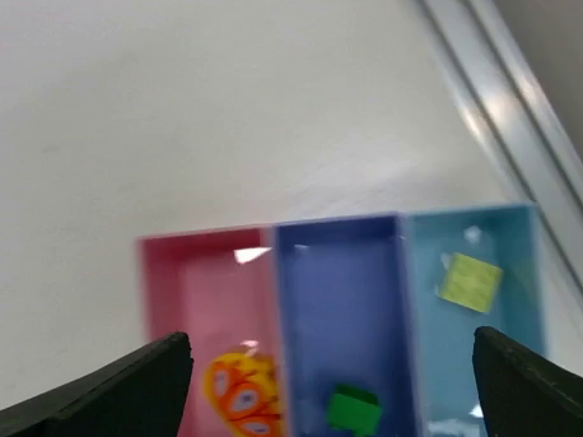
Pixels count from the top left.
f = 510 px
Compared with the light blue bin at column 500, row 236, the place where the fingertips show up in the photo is lower.
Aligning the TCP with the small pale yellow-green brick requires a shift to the right.
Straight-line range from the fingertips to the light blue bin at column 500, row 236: 21.8 cm.
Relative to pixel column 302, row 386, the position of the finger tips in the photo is higher.
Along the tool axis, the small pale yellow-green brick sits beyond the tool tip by 12.5 cm.
